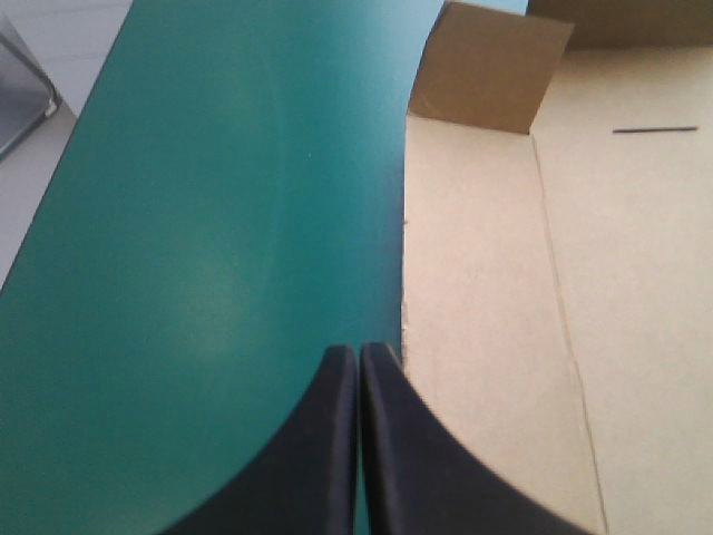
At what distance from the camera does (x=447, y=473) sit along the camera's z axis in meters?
0.071

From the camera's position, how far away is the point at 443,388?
326mm

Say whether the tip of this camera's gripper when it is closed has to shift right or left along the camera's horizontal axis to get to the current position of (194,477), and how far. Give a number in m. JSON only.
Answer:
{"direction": "left", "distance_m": 0.092}

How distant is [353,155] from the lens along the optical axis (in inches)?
17.62

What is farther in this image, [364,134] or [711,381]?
[364,134]

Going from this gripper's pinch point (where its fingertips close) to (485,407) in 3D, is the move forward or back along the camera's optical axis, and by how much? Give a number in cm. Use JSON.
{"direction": "forward", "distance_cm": 19.6}

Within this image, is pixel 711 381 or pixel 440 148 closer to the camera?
pixel 711 381

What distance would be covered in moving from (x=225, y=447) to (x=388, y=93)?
0.318 meters

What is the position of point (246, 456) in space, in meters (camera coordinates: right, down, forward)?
(-0.061, 0.125, 0.319)

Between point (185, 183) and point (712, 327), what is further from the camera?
point (185, 183)

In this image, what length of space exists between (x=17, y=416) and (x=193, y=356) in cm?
11.5

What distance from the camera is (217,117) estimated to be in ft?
1.630

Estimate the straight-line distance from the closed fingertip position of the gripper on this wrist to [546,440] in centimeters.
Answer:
22.3

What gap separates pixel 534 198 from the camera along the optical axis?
1.302 ft

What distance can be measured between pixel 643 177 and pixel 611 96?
88 mm

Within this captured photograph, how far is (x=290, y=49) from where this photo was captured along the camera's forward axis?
1.781 feet

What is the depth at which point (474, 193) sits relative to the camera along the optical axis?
0.408 metres

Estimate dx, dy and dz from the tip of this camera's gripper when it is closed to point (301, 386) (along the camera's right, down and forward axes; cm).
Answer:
(-3.3, 5.9, 21.9)

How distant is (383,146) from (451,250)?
11.6cm

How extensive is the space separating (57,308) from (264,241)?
0.503 ft

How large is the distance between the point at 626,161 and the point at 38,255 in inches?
17.62

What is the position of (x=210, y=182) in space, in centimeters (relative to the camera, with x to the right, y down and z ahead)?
(-11.6, -4.7, 45.1)

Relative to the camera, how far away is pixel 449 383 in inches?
12.86

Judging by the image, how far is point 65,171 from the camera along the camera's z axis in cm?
48.1

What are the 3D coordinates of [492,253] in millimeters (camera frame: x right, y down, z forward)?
(95, 10, 374)
